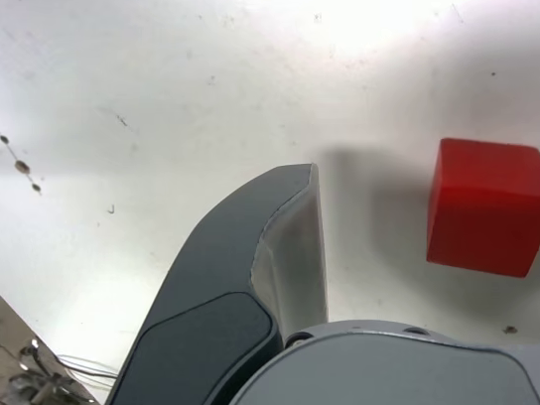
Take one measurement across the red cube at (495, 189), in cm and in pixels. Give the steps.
True size ≈ 5.4 cm
Opposite edges: (483, 271), (502, 144)
Size in the image = √((502 - 483)² + (271 - 144)²) = 128 px
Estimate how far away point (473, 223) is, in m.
0.148
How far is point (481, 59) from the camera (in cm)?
15.0
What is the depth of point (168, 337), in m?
0.069
